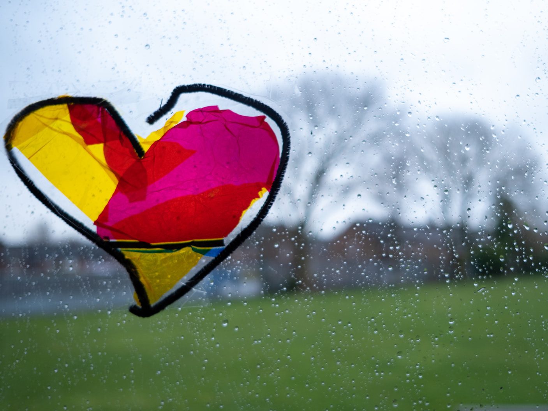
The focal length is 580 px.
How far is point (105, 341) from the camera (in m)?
0.269
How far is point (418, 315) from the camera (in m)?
0.285
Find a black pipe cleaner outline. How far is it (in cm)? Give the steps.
Position in the image: (139, 150)
Endpoints: (12, 163), (274, 198)
Span in pixels = sqrt((274 - 12)^2 + (198 - 163)^2) = 264 px
Physical span ≈ 12.9 cm
Distance = focal length * physical span / span in pixels = 580 * 12.9 / 264 = 28.3 cm
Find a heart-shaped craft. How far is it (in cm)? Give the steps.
Position in the image: (156, 181)
Endpoints: (9, 156), (271, 203)
Span in pixels = sqrt((271 - 9)^2 + (203 - 156)^2) = 266 px
Physical span ≈ 13.1 cm
Distance = focal length * physical span / span in pixels = 580 * 13.1 / 266 = 28.6 cm
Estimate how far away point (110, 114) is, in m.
0.286
